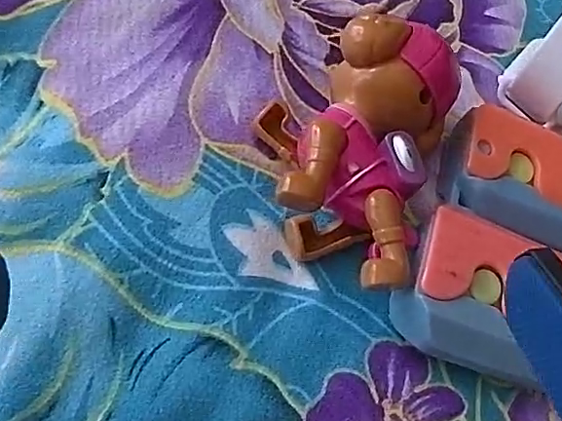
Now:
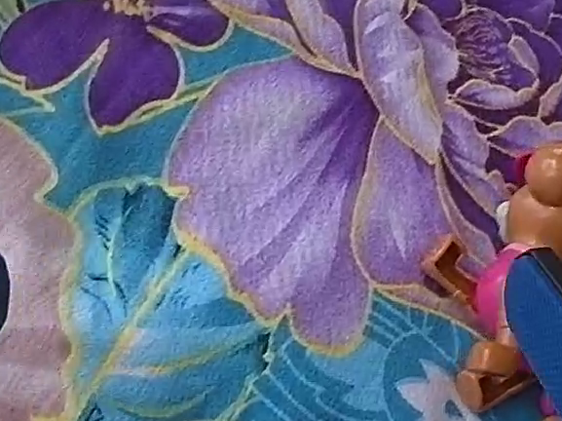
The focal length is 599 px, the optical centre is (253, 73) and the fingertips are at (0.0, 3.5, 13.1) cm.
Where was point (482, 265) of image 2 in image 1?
[302, 126]
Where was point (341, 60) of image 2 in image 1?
out of view
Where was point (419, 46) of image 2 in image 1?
out of view
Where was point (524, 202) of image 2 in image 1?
[341, 69]
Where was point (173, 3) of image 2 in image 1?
out of view
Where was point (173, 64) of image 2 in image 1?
out of view
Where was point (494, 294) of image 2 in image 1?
[312, 148]
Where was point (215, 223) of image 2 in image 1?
[74, 86]
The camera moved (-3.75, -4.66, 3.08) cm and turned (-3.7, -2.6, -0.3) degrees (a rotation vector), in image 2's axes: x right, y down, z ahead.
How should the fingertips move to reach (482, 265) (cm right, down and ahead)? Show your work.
Same point in image 1: (302, 126)
Lens distortion: too large to triangulate
Depth by eye ~ 15.5 cm
Right of the camera ~ 6.5 cm
Down from the camera ~ 5.4 cm
From the fingertips = (right, down, depth) - fingertips = (6.5, 5.4, 15.5) - (0.0, 3.5, 13.1) = (6.5, 1.9, 2.4) cm
Between the fingers? no
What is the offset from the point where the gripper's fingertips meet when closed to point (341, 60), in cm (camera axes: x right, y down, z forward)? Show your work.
Same point in image 1: out of view, so can't triangulate
Depth by eye ~ 18.3 cm
Right of the camera = (x - centre x) * depth / focal length = (341 - 253) * 18.3 / 599 = 2.7 cm
Down from the camera = (y - centre y) * depth / focal length = (60 - 73) * 18.3 / 599 = -0.4 cm
From the fingertips = (right, down, depth) - fingertips = (2.7, -0.4, 18.3) - (0.0, 3.5, 13.1) = (2.7, -3.9, 5.2) cm
Between the fingers? no
